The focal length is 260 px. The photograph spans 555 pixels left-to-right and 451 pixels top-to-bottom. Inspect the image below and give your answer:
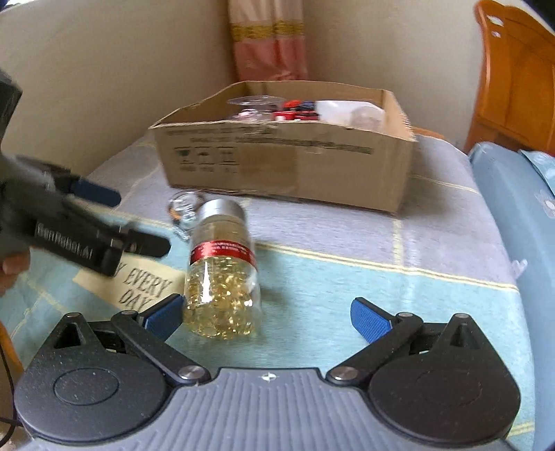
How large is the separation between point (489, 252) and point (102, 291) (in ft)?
1.182

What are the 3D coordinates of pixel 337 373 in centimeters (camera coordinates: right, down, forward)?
(1.7, 3.4, 5.7)

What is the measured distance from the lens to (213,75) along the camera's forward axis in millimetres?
689

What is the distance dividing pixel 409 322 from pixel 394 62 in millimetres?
1109

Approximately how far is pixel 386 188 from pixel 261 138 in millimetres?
116

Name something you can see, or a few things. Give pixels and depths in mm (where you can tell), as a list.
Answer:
- blanket (347, 277): 183 mm
- silver cap (222, 210): 165 mm
- clear bottle (222, 273)

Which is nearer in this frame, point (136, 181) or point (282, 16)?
point (136, 181)

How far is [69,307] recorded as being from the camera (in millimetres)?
172

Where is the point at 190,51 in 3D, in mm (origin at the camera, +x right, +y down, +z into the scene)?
(-215, -513, 551)

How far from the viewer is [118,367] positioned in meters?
0.052

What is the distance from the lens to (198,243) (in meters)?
0.143

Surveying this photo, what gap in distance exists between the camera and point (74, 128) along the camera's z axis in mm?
336

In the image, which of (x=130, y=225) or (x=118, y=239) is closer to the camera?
(x=118, y=239)

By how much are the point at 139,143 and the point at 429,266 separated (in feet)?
1.502

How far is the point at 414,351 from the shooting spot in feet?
0.265

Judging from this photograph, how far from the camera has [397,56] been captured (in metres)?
0.748

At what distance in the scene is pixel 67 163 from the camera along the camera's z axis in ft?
1.135

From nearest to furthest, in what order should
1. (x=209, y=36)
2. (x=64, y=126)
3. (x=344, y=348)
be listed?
(x=344, y=348), (x=64, y=126), (x=209, y=36)
